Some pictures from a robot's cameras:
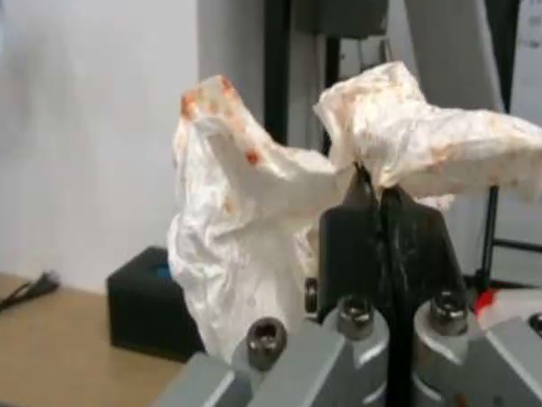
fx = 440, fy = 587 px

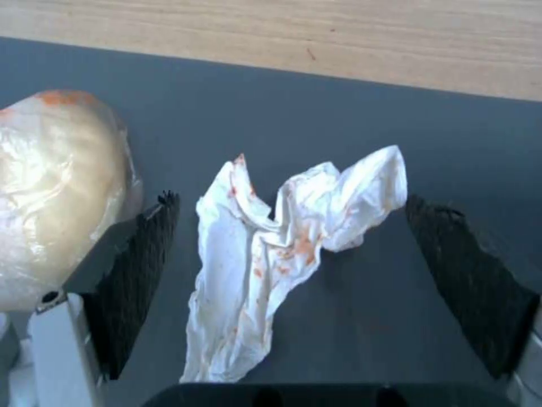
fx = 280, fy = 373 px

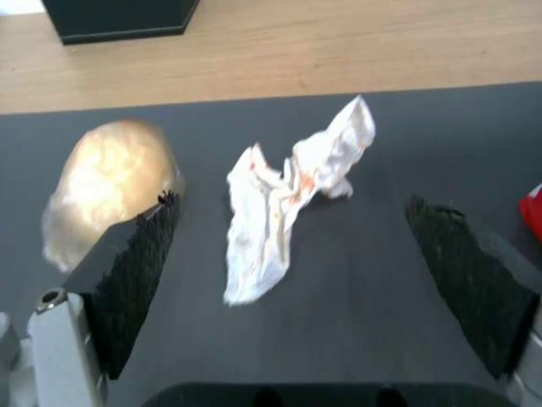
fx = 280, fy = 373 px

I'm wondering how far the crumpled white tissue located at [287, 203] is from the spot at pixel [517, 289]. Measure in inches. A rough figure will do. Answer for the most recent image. approximately 5 inches
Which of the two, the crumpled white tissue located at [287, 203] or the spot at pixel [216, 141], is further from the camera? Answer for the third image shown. the spot at pixel [216, 141]
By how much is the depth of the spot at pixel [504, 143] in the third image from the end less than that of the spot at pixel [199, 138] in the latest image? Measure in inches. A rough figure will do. 6 inches
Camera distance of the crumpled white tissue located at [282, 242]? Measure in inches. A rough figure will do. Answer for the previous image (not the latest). approximately 5 inches
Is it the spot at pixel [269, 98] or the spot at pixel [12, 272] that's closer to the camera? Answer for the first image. the spot at pixel [269, 98]
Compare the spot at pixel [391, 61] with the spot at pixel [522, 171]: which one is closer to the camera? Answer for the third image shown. the spot at pixel [522, 171]
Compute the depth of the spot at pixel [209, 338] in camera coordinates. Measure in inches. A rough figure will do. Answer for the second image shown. approximately 5 inches
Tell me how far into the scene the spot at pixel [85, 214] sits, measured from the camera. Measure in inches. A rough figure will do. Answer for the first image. approximately 36 inches
